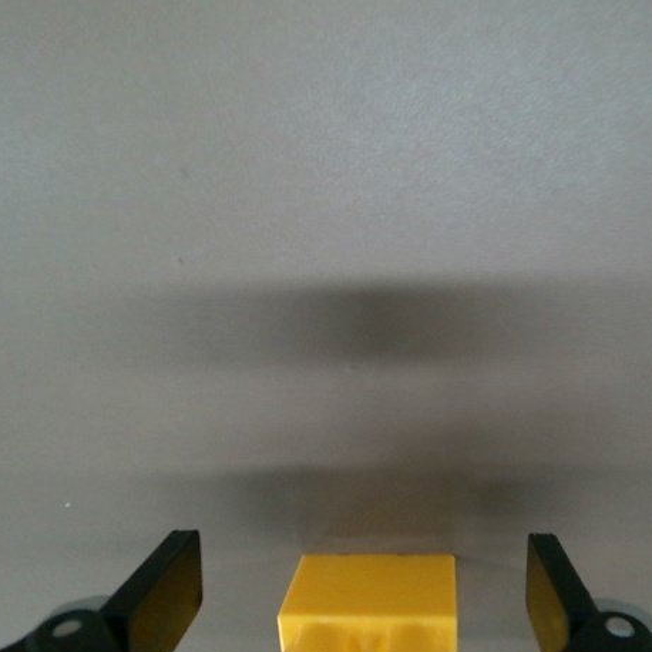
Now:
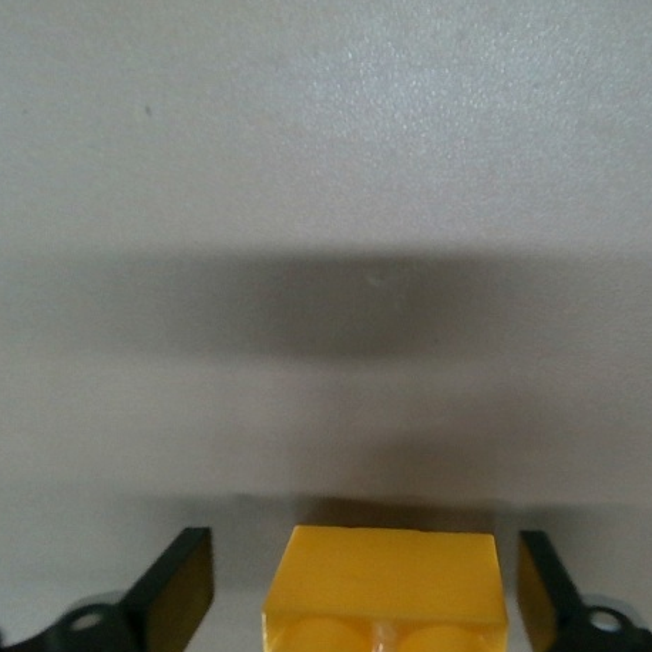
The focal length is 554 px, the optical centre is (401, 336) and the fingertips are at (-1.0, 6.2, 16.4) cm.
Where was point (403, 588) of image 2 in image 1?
[384, 602]
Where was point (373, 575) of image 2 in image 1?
[362, 593]
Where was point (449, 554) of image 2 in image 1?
[420, 575]
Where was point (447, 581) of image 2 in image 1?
[418, 595]
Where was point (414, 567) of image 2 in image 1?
[394, 586]
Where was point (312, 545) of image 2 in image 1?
[316, 569]
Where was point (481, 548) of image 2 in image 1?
[444, 568]
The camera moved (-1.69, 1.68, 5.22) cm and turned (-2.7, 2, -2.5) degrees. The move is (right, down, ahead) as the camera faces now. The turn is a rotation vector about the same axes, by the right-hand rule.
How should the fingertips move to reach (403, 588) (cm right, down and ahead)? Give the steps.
Match in image 1: (384, 602)
Lens distortion: small
With the camera's turn undone = (384, 602) rotated by (2.7, -2, 2.5) degrees = (354, 570)
Parallax in x = 354 − 403 = -49 px
Pixels from centre = 354 − 401 = -47 px
Depth = (focal length × move right − pixels from centre × move ahead) ÷ parallax = (554 × (-1.69) − (-47) × 5.22) ÷ (-49) = (-936.26 − (-245.34)) ÷ (-49) = -690.92 ÷ (-49) = 14.1 cm
Right of the camera = (x − centre x) × depth ÷ focal length = (403 − 401) × 14.1 ÷ 554 = 0.1 cm
Down from the camera = (y − centre y) × depth ÷ focal length = (588 − 336) × 14.1 ÷ 554 = 6.4 cm
From the fingertips = (right, down, depth) − fingertips = (0.1, 6.4, 14.1) − (-1.0, 6.2, 16.4) = (1.1, 0.2, -2.3) cm
Between the fingers? yes
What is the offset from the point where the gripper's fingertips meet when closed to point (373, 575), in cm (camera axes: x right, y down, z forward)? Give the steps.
Match in image 1: (362, 593)
Lens distortion: small
With the camera's turn undone = (362, 593) rotated by (2.7, -2, 2.5) degrees = (333, 560)
Parallax in x = 333 − 373 = -40 px
Pixels from centre = 333 − 401 = -68 px
Depth = (focal length × move right − pixels from centre × move ahead) ÷ parallax = (554 × (-1.69) − (-68) × 5.22) ÷ (-40) = (-936.26 − (-354.96)) ÷ (-40) = -581.3 ÷ (-40) = 14.5 cm
Right of the camera = (x − centre x) × depth ÷ focal length = (373 − 401) × 14.5 ÷ 554 = -0.7 cm
Down from the camera = (y − centre y) × depth ÷ focal length = (575 − 336) × 14.5 ÷ 554 = 6.3 cm
From the fingertips = (right, down, depth) − fingertips = (-0.7, 6.3, 14.5) − (-1.0, 6.2, 16.4) = (0.3, 0.1, -1.9) cm
Between the fingers? yes
